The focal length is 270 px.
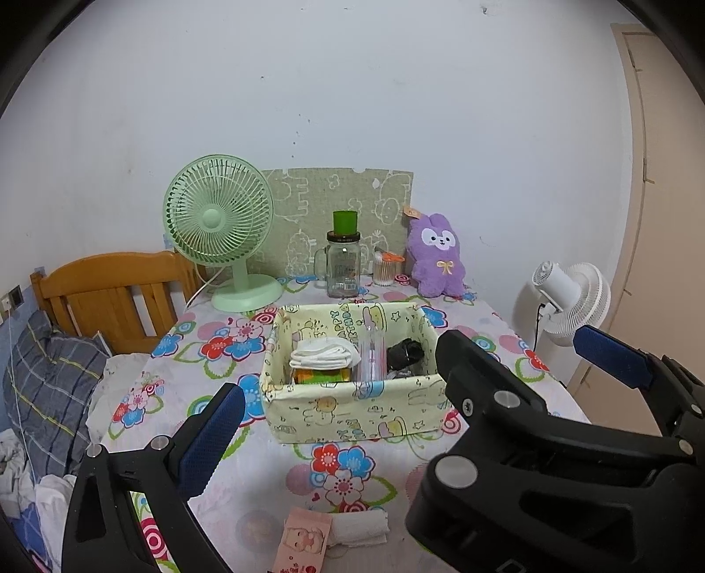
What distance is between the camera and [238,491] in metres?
0.21

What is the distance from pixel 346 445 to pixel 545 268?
747 mm

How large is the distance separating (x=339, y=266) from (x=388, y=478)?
42.3 centimetres

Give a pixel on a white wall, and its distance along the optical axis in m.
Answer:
(353, 97), 0.514 m

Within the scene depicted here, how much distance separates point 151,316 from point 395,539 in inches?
34.03

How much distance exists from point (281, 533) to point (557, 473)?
0.826ft

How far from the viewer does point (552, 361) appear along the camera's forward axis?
3.539ft

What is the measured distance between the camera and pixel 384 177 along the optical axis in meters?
0.62

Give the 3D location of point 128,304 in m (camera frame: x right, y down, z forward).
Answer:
(-0.732, -0.012, 0.647)

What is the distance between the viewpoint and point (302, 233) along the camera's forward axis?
670 millimetres

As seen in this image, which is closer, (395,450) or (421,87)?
(395,450)

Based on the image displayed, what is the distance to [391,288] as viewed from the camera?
26.07 inches

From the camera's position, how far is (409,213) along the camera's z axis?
2.146 feet

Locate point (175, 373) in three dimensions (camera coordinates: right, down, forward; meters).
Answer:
(-0.291, 0.106, 0.359)

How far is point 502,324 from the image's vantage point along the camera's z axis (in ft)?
1.71

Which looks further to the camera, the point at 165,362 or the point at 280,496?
the point at 165,362

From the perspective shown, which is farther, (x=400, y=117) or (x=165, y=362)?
(x=400, y=117)

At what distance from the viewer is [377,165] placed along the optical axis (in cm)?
60.8
